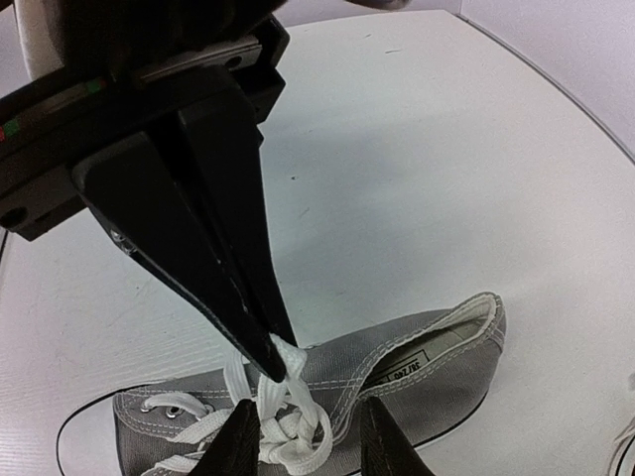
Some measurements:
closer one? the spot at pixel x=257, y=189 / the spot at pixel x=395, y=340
The spot at pixel x=257, y=189
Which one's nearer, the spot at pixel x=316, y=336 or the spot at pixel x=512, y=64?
The spot at pixel x=316, y=336
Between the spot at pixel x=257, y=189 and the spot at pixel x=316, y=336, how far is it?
13.9 cm
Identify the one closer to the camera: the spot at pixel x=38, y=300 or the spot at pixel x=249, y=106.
The spot at pixel x=249, y=106
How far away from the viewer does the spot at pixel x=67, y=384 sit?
19.2 cm
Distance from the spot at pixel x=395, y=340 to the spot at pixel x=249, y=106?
10.8 cm
